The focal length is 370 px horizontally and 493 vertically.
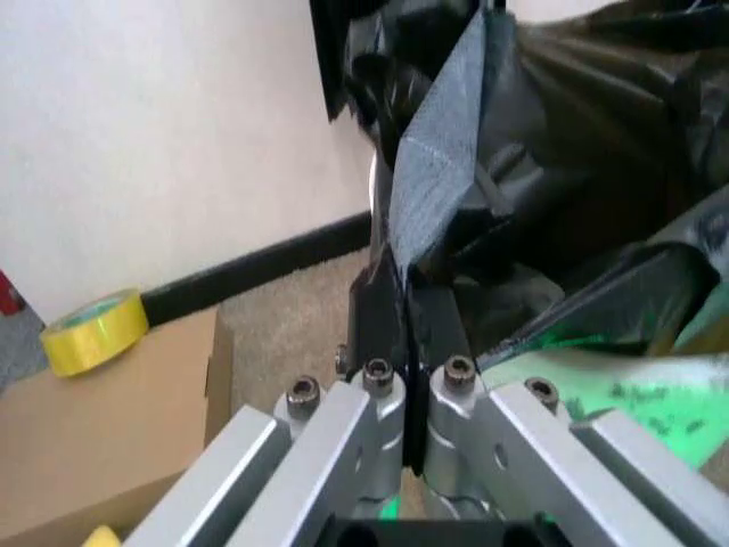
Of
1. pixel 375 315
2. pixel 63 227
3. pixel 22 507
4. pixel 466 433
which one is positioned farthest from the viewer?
pixel 63 227

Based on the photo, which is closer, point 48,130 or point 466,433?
point 466,433

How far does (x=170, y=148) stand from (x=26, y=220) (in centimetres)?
20.8

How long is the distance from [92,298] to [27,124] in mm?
207

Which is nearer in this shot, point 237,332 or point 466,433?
point 466,433

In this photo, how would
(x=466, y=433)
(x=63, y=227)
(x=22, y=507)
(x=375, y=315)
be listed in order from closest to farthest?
(x=466, y=433)
(x=375, y=315)
(x=22, y=507)
(x=63, y=227)

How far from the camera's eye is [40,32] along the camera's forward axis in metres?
0.407

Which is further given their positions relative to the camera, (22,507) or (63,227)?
(63,227)

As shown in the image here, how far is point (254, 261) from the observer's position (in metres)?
0.607

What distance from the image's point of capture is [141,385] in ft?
1.530

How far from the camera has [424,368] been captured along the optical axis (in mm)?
91

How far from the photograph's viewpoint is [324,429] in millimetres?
71

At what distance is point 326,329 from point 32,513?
0.362m

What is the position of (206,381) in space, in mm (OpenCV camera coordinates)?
(-194, 98, 454)

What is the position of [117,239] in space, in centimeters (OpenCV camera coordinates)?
(-36.1, -3.9, 53.6)

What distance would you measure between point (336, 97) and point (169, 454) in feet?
1.171

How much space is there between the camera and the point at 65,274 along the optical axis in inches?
21.32

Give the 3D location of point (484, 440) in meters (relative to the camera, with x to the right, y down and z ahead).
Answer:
(0.026, 0.026, 0.079)

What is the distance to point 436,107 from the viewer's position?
0.401 ft

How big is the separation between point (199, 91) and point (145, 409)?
30.5cm

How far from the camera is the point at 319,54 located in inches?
16.27

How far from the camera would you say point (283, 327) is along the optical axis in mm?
567

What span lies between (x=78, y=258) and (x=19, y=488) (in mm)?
235
